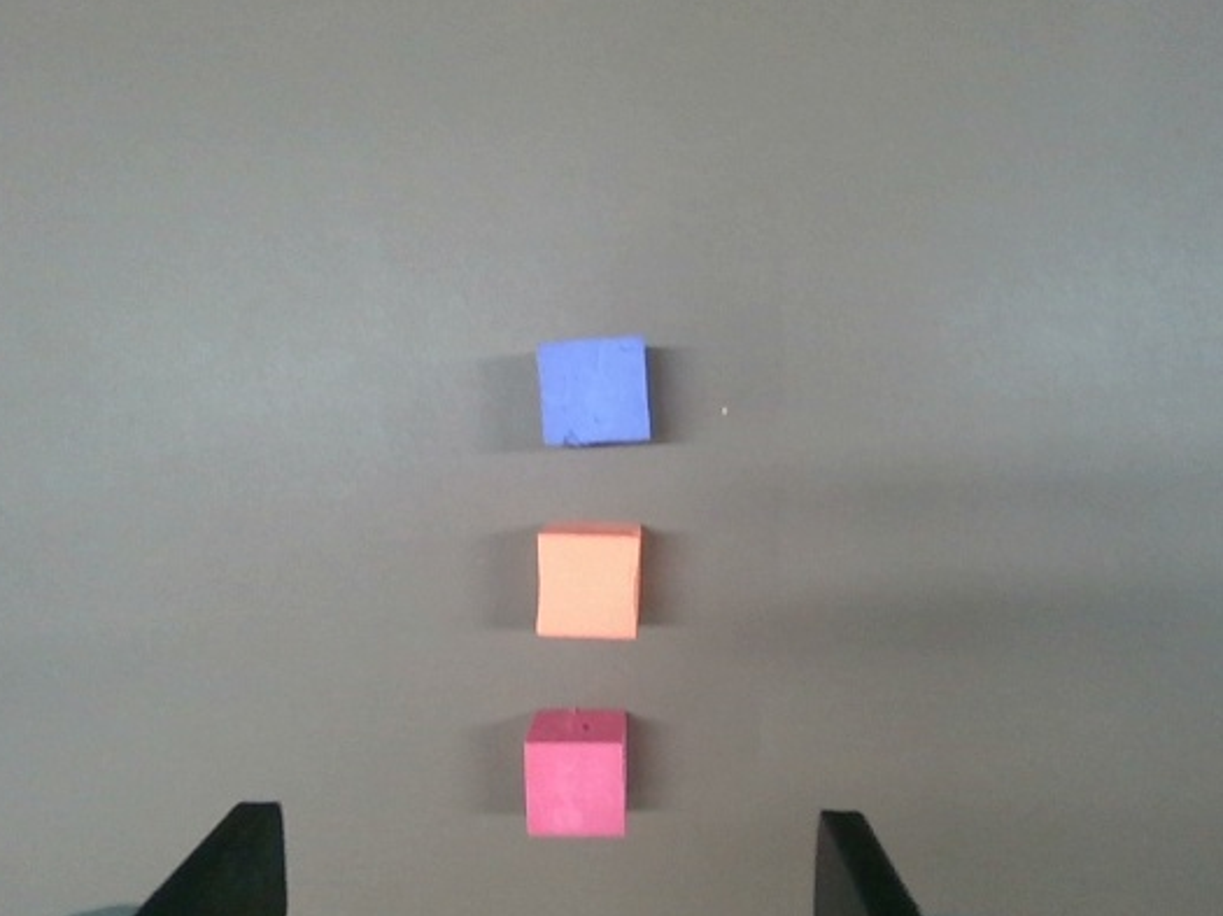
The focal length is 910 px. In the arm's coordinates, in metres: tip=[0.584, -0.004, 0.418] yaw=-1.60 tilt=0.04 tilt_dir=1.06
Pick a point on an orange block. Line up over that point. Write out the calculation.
Orange block: pixel (588, 558)
Going straight down, the gripper lands at: (614, 584)
Offset right in the image ≈ -0.014 m
Offset up in the image ≈ 0.016 m
Image right, in the arm's axes = (cos(yaw), sin(yaw)) = (cos(-1.60), sin(-1.60)) = (-0.029, -1.000)
Image up, in the arm's axes = (-sin(yaw), cos(yaw)) = (1.000, -0.029)
Move = offset right · image right + offset up · image up = -0.014 · (-0.029, -1.000) + 0.016 · (1.000, -0.029) = (0.016, 0.014) m
New position = tip + move = (0.584, -0.004) + (0.016, 0.014) = (0.600, 0.010) m
Distance to move = √(0.016² + 0.014²) = 0.021 m
Lined up before moving (within 0.02 m)? 0.021 ≥ 0.02, so no
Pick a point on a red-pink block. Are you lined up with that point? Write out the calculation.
Red-pink block: pixel (571, 744)
Going straight down, the gripper lands at: (614, 584)
Offset right in the image ≈ -0.027 m
Offset up in the image ≈ -0.098 m
Image right, in the arm's axes = (cos(yaw), sin(yaw)) = (cos(-1.60), sin(-1.60)) = (-0.029, -1.000)
Image up, in the arm's axes = (-sin(yaw), cos(yaw)) = (1.000, -0.029)
Move = offset right · image right + offset up · image up = -0.027 · (-0.029, -1.000) + (-0.098) · (1.000, -0.029) = (-0.097, 0.030) m
New position = tip + move = (0.584, -0.004) + (-0.097, 0.030) = (0.487, 0.026) m
Distance to move = √((-0.097)² + 0.030²) = 0.102 m
Lined up (within 0.02 m)? 0.102 ≥ 0.02, so no
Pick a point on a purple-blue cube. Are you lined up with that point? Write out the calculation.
Purple-blue cube: pixel (592, 381)
Going straight down, the gripper lands at: (614, 584)
Offset right in the image ≈ -0.009 m
Offset up in the image ≈ 0.117 m
Image right, in the arm's axes = (cos(yaw), sin(yaw)) = (cos(-1.60), sin(-1.60)) = (-0.029, -1.000)
Image up, in the arm's axes = (-sin(yaw), cos(yaw)) = (1.000, -0.029)
Move = offset right · image right + offset up · image up = -0.009 · (-0.029, -1.000) + 0.117 · (1.000, -0.029) = (0.117, 0.006) m
New position = tip + move = (0.584, -0.004) + (0.117, 0.006) = (0.701, 0.002) m
Distance to move = √(0.117² + 0.006²) = 0.117 m
Lined up (within 0.02 m)? 0.117 ≥ 0.02, so no
